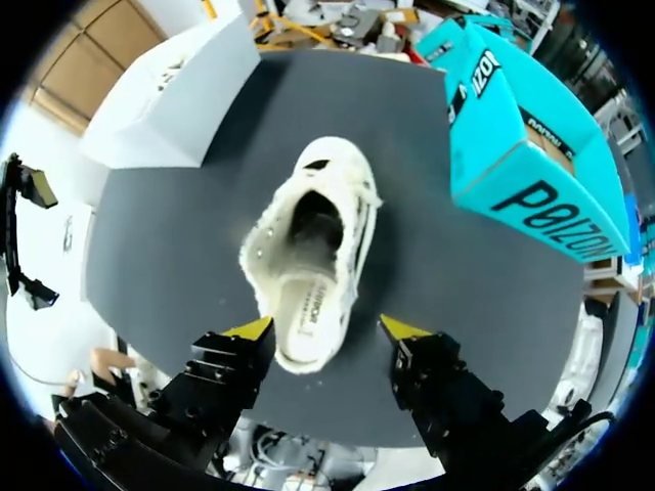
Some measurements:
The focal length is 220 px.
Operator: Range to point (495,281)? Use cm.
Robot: 23.0 centimeters.
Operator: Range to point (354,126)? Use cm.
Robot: 28.2 centimeters.
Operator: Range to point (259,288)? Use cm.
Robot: 17.6 centimeters.
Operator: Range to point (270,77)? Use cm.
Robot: 31.7 centimeters.
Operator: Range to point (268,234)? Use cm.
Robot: 17.5 centimeters.
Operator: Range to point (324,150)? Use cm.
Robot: 21.8 centimeters.
